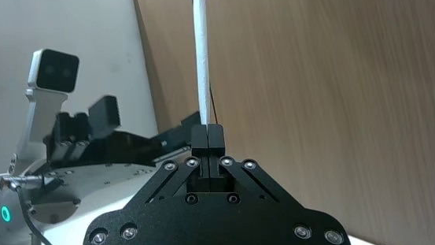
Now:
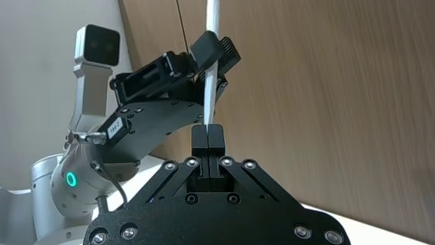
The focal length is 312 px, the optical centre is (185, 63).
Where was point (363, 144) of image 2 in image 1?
[387, 166]
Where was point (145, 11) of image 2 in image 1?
[163, 25]
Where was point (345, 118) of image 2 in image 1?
[367, 139]
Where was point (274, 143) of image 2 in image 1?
[293, 161]
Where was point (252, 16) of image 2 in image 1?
[272, 33]
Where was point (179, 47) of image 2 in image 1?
hidden
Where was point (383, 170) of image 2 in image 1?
[408, 194]
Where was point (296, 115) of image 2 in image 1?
[317, 134]
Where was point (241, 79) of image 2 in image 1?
[259, 95]
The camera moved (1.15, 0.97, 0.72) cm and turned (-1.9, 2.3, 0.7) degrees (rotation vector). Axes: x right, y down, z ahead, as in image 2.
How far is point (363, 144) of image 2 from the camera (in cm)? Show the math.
Match in image 1: (387, 166)
Lens distortion: small
With the camera's turn undone = (387, 166) rotated by (1.9, -2.3, -0.7) degrees = (369, 150)
Parallax in x = 369 - 363 = 6 px, too small to triangulate
Estimated depth ~ 37.9 cm
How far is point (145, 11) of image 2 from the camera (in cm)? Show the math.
Match in image 1: (163, 25)
Lens distortion: small
With the camera's turn undone = (163, 25) rotated by (1.9, -2.3, -0.7) degrees = (150, 15)
Parallax in x = 150 - 145 = 5 px, too small to triangulate
Estimated depth ~ 81.8 cm
